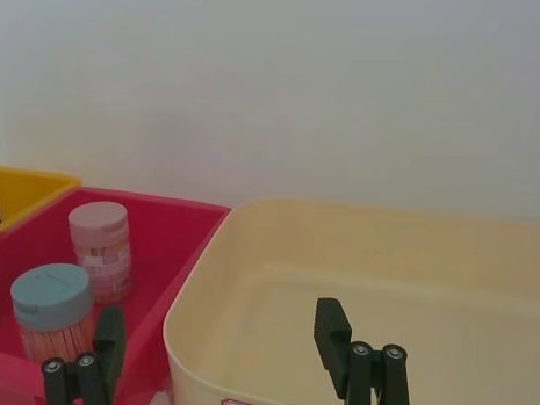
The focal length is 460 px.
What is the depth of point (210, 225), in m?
0.429
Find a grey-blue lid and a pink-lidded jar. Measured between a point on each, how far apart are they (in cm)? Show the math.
Grey-blue lid: at (51, 295), depth ≈ 28.4 cm
Pink-lidded jar: at (100, 228), depth ≈ 37.0 cm
Offset across the image ≈ 4.2 cm
Depth offset = 37.0 - 28.4 = 8.6 cm
Distance = √(offset across the image² + depth offset²) = √(4.2² + 8.6²) = 9.6 cm
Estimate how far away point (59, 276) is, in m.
0.302
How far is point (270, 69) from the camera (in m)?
0.457
